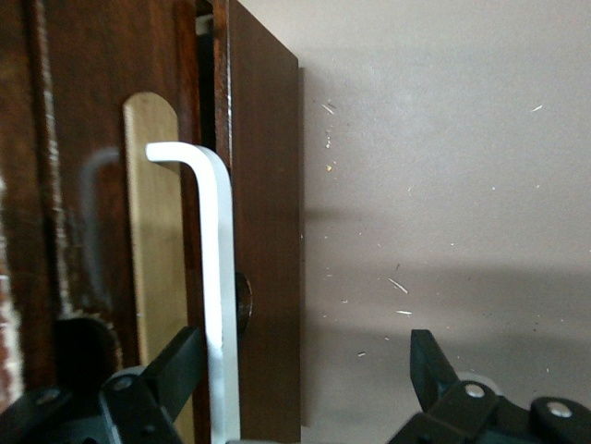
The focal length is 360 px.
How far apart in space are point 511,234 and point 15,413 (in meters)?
0.27

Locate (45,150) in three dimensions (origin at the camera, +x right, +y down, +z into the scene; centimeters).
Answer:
(-7.9, -2.4, 11.1)

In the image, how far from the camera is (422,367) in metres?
0.12

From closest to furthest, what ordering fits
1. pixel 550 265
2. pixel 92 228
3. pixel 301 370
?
pixel 92 228
pixel 550 265
pixel 301 370

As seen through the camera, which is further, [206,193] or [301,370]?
[301,370]

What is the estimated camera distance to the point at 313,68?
0.28 m

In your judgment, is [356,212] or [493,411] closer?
[493,411]

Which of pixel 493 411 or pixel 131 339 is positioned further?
pixel 131 339

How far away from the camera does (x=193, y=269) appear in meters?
0.17

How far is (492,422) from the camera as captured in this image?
3.46 inches

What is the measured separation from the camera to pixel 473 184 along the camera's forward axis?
0.808 ft

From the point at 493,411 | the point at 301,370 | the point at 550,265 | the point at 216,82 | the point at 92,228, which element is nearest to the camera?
the point at 493,411

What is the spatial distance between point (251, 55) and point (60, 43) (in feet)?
0.35

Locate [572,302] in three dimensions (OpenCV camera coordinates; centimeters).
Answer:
(18.0, 5.0, 23.3)

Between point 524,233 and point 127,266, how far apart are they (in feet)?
0.79

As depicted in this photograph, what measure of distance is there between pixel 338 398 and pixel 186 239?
21.0 centimetres

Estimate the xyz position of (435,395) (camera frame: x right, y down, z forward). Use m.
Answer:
(0.041, 0.050, 0.105)

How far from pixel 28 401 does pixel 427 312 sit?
0.791 ft

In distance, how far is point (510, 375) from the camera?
25.1cm

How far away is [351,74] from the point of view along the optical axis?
267mm

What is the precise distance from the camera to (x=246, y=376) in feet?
0.67

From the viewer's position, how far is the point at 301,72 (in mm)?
280

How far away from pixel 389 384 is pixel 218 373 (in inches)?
7.24
